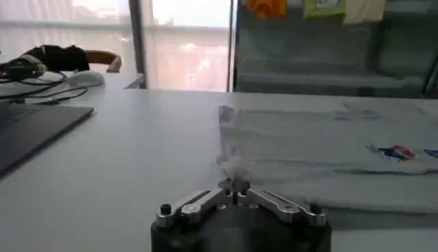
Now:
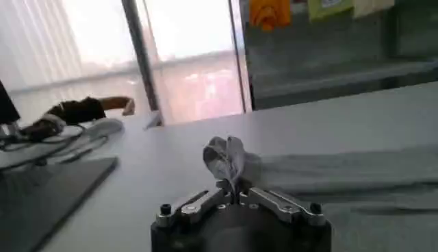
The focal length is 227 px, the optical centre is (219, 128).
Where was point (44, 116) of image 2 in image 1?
[24, 56]
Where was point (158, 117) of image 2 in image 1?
[142, 80]
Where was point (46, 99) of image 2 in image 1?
[26, 38]
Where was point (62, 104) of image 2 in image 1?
[44, 47]
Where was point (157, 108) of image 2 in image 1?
[143, 71]
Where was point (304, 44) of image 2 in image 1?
[296, 38]
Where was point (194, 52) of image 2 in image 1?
[190, 22]
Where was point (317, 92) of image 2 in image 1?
[299, 86]
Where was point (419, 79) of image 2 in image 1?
[389, 94]
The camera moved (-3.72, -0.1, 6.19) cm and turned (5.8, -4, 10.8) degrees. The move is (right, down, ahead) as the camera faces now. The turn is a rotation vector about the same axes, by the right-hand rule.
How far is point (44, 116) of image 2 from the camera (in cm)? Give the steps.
In image 1: (24, 56)
Lens distortion: small
Corrected for the turn = (24, 56) rotated by (-5.8, 4, -10.8) degrees = (46, 117)
Parallax in x = 46 - 44 = 2 px, too small to triangulate
Estimated depth ~ 136.0 cm
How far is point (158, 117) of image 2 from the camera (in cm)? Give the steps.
In image 1: (142, 80)
Lens distortion: small
Corrected for the turn = (142, 80) rotated by (-5.8, 4, -10.8) degrees = (155, 117)
Parallax in x = 155 - 158 = -3 px, too small to triangulate
Estimated depth ~ 76.6 cm
